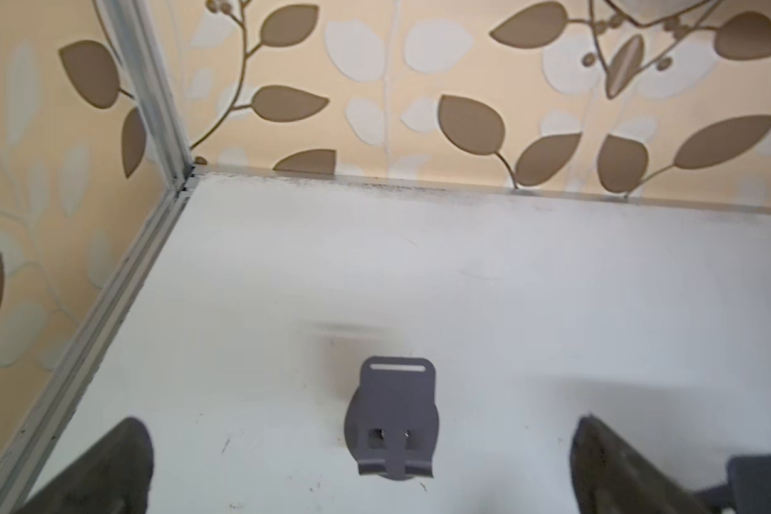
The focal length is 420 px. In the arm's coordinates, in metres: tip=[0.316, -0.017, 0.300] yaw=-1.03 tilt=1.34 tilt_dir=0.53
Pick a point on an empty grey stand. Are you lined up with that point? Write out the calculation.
Empty grey stand: pixel (391, 427)
Where the gripper would land if lowered straight down: below the image
Offset right in the image ≈ 0.035 m
Offset up in the image ≈ 0.104 m
Image right, in the arm's axes = (cos(yaw), sin(yaw)) = (cos(-1.03), sin(-1.03)) = (0.515, -0.857)
Image up, in the arm's axes = (-sin(yaw), cos(yaw)) = (0.857, 0.515)
Move = offset right × image right + offset up × image up = 0.035 × (0.515, -0.857) + 0.104 × (0.857, 0.515) = (0.107, 0.024) m
Goal = tip + move = (0.316, -0.017) + (0.107, 0.024) = (0.423, 0.007) m
Length of the move = √(0.107² + 0.024²) = 0.110 m
Lined up (within 0.02 m)? 0.110 ≥ 0.02, so no
